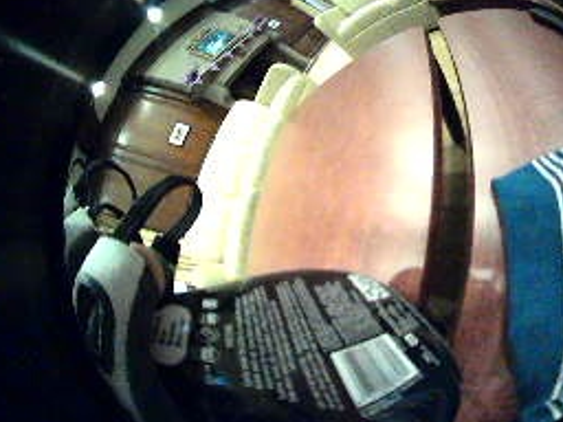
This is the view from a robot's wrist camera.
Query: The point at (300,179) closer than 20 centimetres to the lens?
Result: No
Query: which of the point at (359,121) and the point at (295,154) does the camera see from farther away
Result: The point at (295,154)
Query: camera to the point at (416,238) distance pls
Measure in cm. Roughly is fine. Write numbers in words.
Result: Ten centimetres
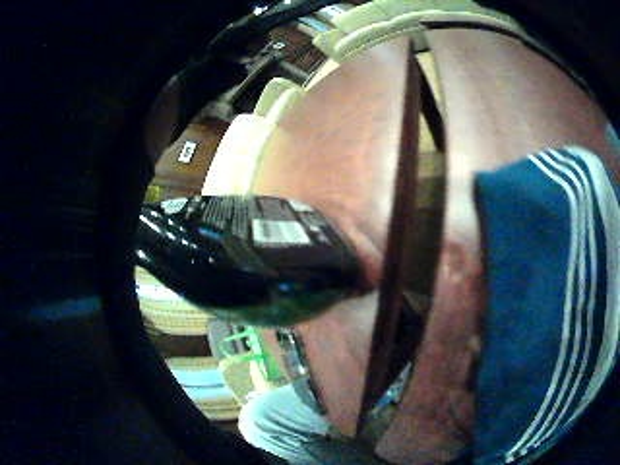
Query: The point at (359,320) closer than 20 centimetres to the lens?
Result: Yes
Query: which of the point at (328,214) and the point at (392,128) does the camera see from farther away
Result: The point at (328,214)
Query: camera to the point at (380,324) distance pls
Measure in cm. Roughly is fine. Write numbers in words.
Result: Nine centimetres
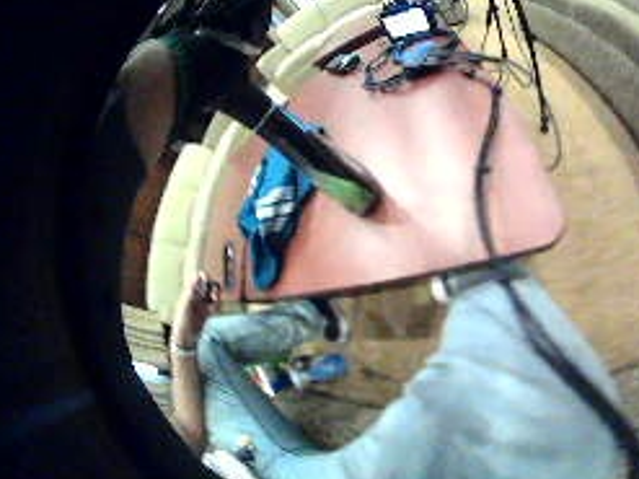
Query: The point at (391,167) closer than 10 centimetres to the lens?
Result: No
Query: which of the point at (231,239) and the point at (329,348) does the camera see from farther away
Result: The point at (329,348)
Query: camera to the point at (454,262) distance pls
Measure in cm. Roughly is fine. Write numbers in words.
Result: Sixteen centimetres
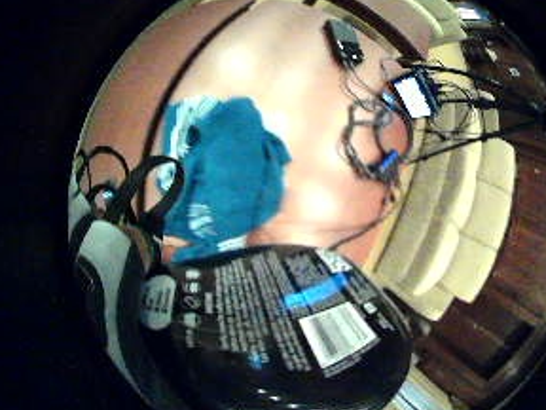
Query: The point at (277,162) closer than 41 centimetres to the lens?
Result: Yes
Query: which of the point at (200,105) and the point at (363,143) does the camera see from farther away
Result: The point at (363,143)
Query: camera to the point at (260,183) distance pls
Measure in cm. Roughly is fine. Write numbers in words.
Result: Twenty-five centimetres
